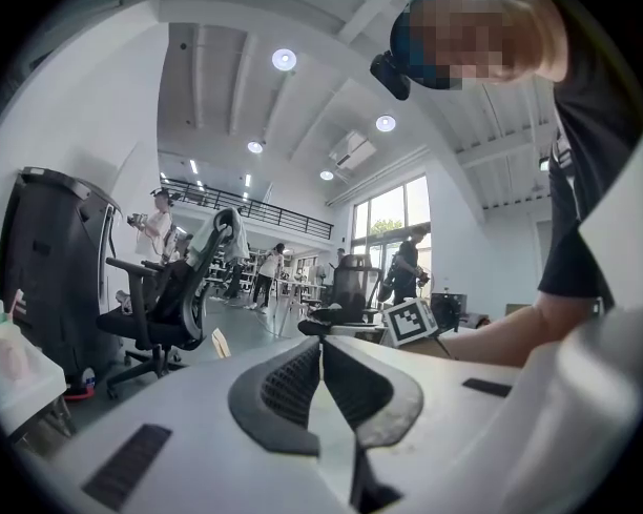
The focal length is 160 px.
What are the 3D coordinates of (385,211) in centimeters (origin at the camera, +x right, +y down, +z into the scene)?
(218.6, -155.1, 513.4)

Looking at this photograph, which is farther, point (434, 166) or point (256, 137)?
point (256, 137)

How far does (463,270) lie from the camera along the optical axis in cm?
270.3

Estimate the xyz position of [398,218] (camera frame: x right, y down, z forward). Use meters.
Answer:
(2.430, -1.221, 4.639)

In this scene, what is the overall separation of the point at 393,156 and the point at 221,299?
6.49 meters

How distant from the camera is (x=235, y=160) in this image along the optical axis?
16.675 ft

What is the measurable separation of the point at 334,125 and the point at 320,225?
150.56 inches

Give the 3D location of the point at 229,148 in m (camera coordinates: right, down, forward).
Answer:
(-3.523, -4.188, 4.863)

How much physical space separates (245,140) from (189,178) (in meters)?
2.79

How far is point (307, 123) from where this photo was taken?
435.6 centimetres

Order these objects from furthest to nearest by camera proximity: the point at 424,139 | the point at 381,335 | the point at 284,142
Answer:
the point at 284,142 → the point at 424,139 → the point at 381,335

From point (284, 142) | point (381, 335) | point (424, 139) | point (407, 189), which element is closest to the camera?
point (381, 335)

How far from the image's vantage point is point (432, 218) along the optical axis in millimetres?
3507

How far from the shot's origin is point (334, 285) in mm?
1660

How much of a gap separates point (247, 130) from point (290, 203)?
3368 mm

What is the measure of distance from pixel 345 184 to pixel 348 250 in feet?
9.08

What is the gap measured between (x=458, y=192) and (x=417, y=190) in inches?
54.24

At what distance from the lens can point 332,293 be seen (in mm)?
1630

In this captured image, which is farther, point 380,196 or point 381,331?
point 380,196

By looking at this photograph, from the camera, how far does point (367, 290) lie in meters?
1.46

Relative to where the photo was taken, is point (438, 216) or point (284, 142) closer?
point (438, 216)

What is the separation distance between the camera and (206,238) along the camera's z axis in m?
0.74

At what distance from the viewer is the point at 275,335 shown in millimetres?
1953
